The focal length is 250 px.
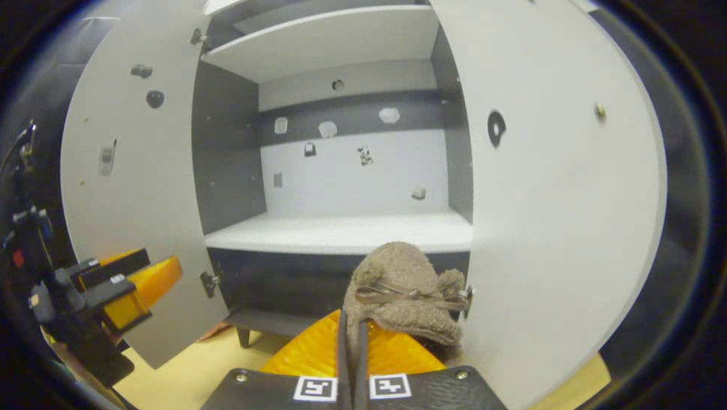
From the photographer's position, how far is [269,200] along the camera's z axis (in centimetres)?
65.5

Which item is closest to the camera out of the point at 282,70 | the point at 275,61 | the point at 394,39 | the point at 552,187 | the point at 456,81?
the point at 552,187

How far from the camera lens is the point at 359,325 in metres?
0.119

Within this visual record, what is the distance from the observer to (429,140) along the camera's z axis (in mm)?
557

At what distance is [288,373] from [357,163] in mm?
564

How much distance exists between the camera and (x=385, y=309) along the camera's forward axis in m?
0.126

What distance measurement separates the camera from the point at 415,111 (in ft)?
1.793

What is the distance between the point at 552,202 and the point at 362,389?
15.9cm

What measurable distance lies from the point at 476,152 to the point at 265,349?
61.6cm

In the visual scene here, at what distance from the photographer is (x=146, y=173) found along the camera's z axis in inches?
9.98

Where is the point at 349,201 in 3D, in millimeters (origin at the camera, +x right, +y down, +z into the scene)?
(-37, -11, 622)

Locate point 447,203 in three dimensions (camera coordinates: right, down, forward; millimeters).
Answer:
(211, -5, 578)

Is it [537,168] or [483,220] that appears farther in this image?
[483,220]

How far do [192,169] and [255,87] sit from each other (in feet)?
1.274

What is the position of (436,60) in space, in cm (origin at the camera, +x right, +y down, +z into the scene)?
(17.5, -38.2, 44.4)

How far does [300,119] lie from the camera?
593 millimetres

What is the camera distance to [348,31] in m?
0.375

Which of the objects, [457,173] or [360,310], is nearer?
[360,310]

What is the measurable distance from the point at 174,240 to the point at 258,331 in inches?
9.97

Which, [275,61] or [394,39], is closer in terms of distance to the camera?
[394,39]

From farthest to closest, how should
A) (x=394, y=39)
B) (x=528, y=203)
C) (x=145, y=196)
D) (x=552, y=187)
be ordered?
(x=394, y=39) > (x=145, y=196) > (x=528, y=203) > (x=552, y=187)

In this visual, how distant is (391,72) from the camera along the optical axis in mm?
532

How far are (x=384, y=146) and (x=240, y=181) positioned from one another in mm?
374
